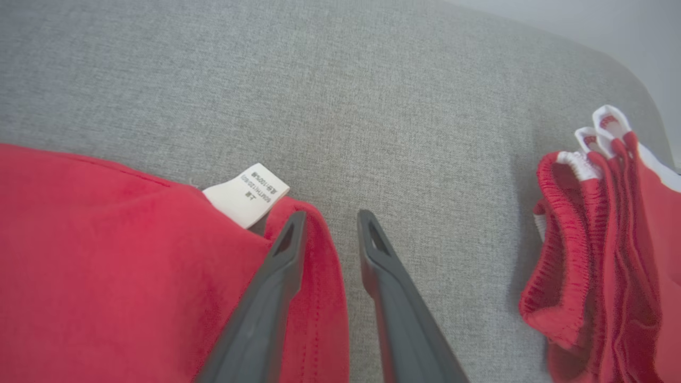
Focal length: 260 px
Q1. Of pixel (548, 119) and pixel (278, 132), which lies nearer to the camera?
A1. pixel (278, 132)

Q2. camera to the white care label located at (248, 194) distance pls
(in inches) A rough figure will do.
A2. 5

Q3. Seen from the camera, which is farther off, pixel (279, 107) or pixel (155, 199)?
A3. pixel (279, 107)

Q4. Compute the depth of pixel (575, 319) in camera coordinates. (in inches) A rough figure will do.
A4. 5

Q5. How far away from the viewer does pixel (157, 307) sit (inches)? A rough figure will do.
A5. 4

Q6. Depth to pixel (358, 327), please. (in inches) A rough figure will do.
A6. 5

